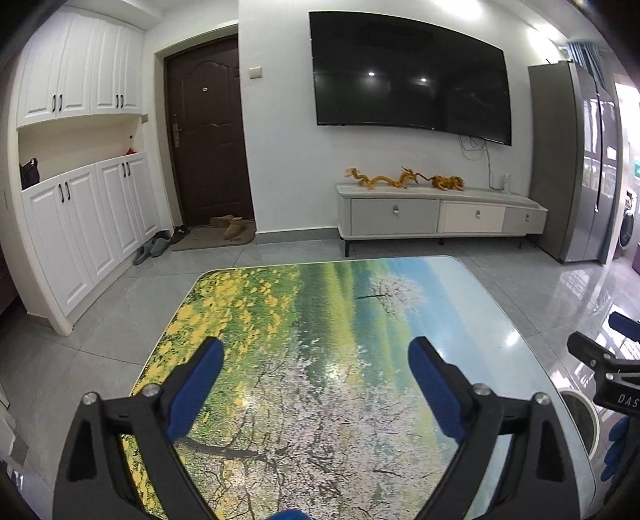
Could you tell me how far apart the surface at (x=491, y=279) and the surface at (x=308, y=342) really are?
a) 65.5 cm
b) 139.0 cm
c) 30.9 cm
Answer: b
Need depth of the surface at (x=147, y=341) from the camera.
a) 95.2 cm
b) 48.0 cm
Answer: a
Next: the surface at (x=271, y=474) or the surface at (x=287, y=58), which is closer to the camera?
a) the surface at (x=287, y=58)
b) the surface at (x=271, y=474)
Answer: b
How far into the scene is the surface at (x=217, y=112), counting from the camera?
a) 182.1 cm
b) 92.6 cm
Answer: a
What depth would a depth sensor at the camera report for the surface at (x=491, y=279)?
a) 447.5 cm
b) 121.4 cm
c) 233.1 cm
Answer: b
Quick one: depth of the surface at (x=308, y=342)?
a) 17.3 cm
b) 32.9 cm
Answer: b
